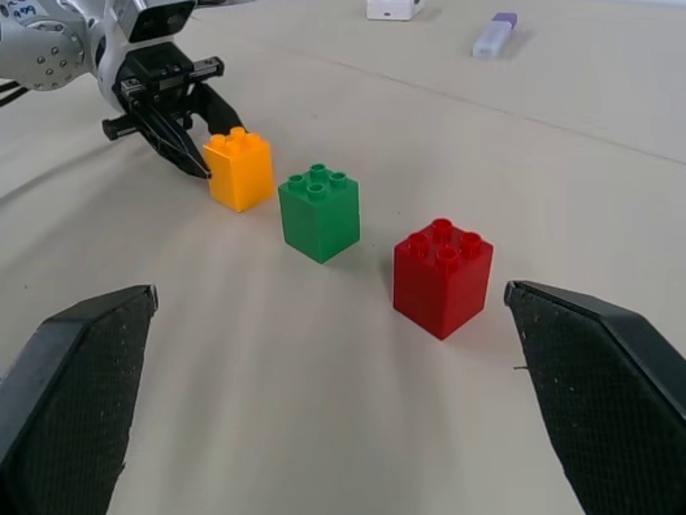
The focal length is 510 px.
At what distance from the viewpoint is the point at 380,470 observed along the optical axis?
0.188 metres

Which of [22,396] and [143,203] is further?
[143,203]

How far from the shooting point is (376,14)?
2.257ft

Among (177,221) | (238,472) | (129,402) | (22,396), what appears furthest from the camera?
(177,221)

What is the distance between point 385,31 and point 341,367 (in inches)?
20.85

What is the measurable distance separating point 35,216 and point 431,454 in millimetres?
299

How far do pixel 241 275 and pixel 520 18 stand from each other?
554 millimetres

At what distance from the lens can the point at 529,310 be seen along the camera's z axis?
0.319 ft

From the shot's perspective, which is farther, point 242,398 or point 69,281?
point 69,281

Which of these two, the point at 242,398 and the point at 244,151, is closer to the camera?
the point at 242,398

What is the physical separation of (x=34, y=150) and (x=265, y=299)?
29.6 cm

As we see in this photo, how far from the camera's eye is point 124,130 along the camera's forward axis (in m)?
0.370

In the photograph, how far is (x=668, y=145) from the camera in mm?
366

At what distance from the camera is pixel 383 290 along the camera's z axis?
26.4 cm

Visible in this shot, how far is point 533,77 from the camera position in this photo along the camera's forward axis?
1.598ft

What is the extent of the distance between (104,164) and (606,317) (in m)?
0.395

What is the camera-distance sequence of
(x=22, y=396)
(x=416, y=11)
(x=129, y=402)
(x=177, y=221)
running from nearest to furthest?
1. (x=22, y=396)
2. (x=129, y=402)
3. (x=177, y=221)
4. (x=416, y=11)

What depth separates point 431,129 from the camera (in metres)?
0.410

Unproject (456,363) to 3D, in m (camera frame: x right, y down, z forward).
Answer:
(0.048, 0.045, 0.225)

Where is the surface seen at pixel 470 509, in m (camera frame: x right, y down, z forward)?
(0.043, 0.084, 0.175)

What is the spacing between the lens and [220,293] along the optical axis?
0.268 meters

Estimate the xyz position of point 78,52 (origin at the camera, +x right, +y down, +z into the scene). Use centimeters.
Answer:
(-19.3, -15.0, 36.3)

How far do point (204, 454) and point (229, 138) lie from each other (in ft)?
0.634
